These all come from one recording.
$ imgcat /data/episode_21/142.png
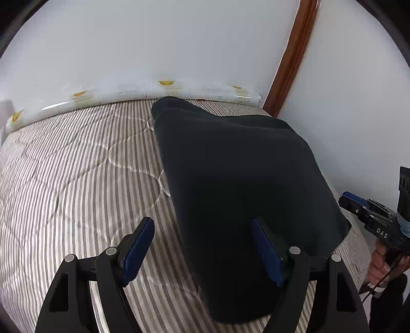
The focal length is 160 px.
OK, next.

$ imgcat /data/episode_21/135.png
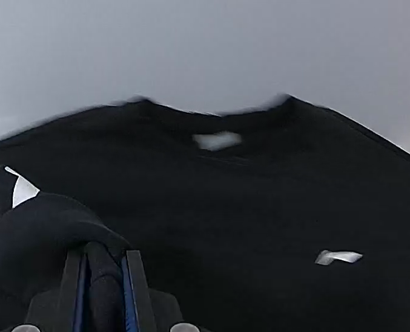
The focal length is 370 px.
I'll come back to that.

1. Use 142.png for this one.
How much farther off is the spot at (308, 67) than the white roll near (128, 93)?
Approximately 10.1 centimetres.
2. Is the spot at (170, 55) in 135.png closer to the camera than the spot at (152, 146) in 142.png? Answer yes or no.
No.
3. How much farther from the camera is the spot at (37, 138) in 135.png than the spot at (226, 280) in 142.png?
22.7 centimetres.
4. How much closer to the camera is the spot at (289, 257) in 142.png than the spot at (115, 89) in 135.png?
27.7 centimetres.
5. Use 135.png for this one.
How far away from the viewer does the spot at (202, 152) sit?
Approximately 34.5 centimetres.
